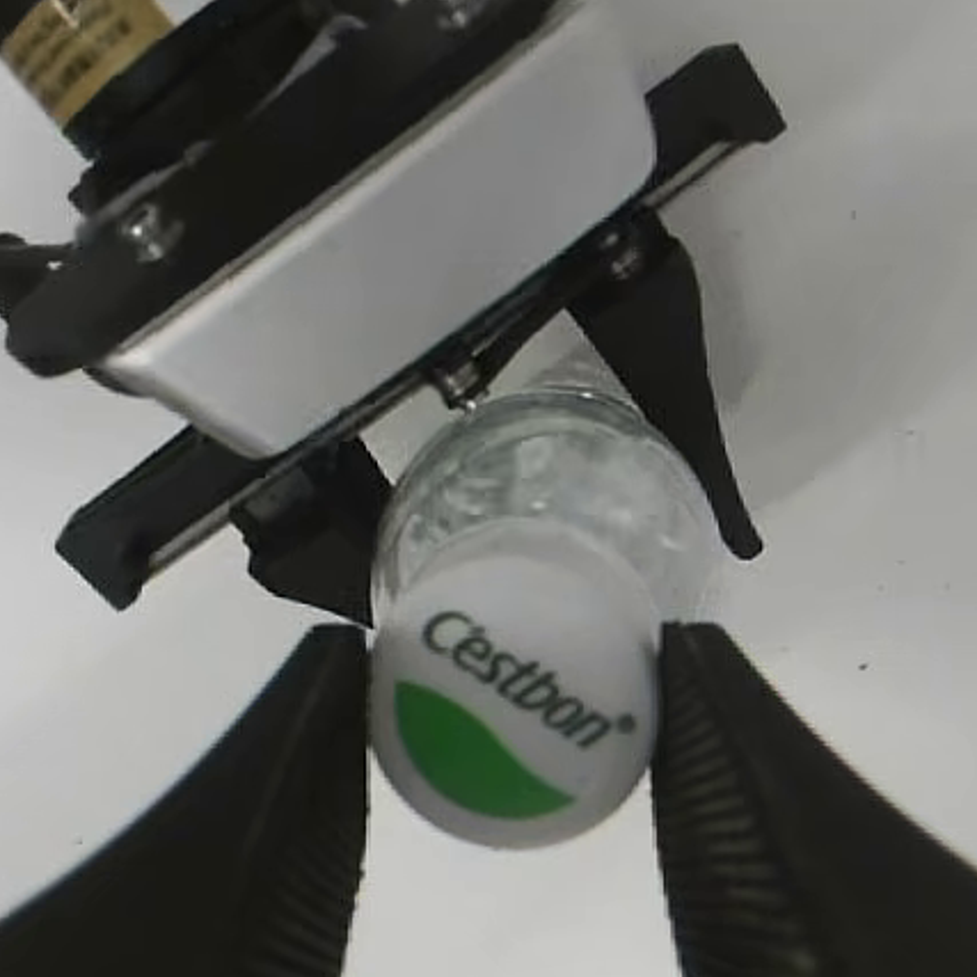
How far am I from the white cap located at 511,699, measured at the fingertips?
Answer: 1.5 cm
